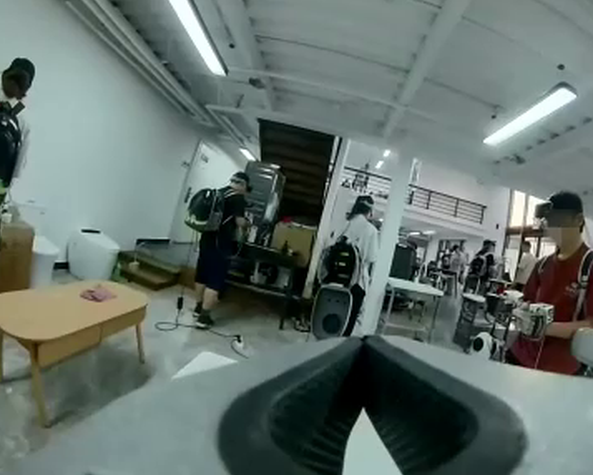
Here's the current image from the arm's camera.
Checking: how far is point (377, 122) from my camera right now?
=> 3.19 m
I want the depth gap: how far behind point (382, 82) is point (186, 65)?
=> 0.52 m
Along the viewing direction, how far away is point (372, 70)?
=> 2.19 m
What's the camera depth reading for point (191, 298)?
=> 3.10 m
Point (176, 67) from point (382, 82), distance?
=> 2.66 m
